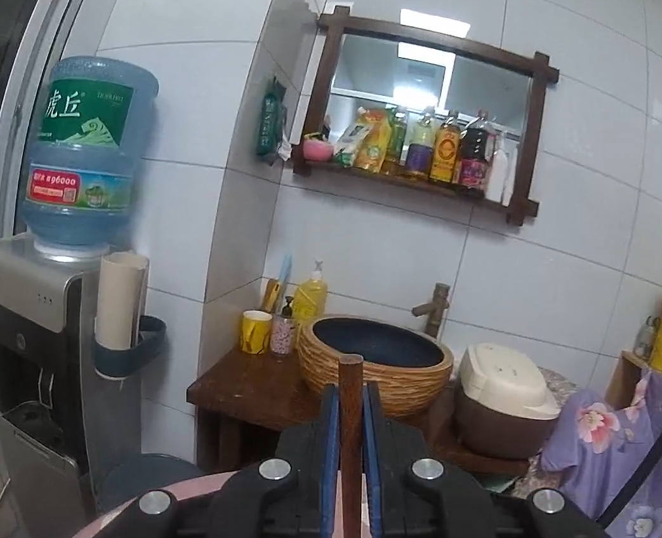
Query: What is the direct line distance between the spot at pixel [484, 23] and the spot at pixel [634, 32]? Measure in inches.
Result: 25.5 inches
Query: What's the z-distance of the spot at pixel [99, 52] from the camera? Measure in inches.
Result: 32.1 inches
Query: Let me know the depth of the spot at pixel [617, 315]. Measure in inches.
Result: 42.4 inches
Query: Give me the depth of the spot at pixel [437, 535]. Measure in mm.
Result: 60 millimetres
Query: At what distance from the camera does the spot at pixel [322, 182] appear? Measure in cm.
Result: 117.7 centimetres
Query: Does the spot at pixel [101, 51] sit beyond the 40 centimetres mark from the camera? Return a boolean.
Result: true
